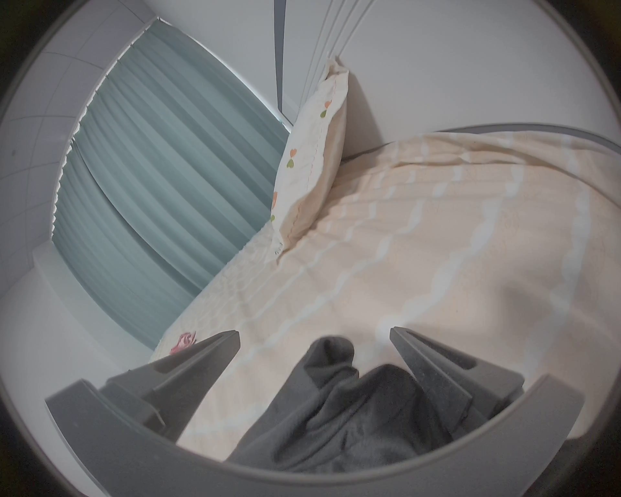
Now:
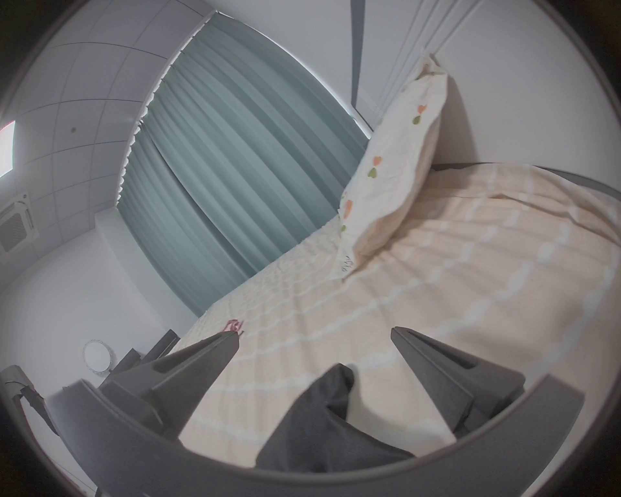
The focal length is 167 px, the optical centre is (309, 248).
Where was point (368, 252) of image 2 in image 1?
[297, 234]
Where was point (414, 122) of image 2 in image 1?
[322, 116]
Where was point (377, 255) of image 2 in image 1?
[305, 235]
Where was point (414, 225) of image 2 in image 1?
[333, 204]
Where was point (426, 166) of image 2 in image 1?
[337, 153]
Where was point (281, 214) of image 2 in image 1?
[219, 224]
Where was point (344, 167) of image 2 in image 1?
[276, 170]
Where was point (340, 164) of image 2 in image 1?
[272, 167]
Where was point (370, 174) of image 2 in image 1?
[288, 165]
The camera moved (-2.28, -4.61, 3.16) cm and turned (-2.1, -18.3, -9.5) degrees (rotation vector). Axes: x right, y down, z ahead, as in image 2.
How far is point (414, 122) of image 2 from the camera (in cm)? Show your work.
Match in image 1: (322, 116)
Lens distortion: too large to triangulate
Depth by eye ~ 20.9 cm
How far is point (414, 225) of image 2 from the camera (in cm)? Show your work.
Match in image 1: (333, 204)
Lens distortion: too large to triangulate
Depth by eye ~ 28.6 cm
